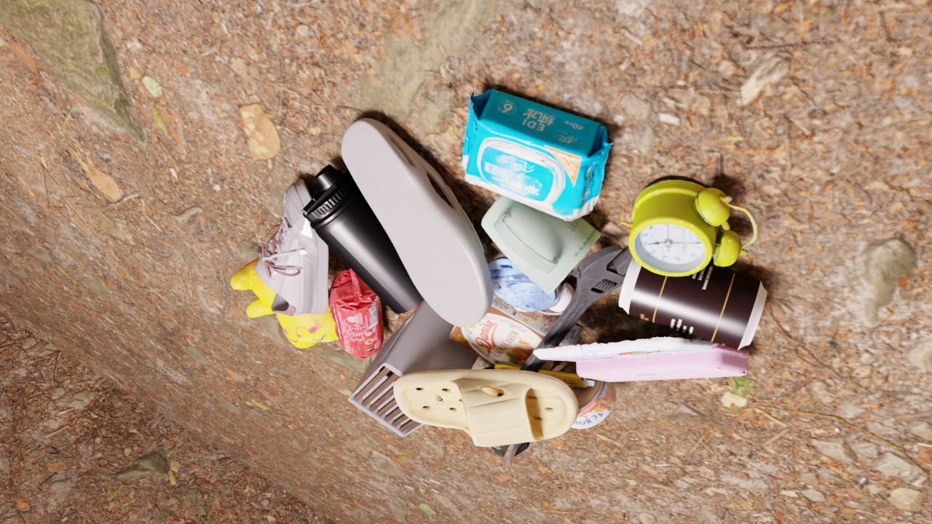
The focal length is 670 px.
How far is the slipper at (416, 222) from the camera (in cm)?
77.8
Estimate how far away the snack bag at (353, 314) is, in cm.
104.0
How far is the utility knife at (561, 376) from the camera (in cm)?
89.7
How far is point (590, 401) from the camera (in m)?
0.88
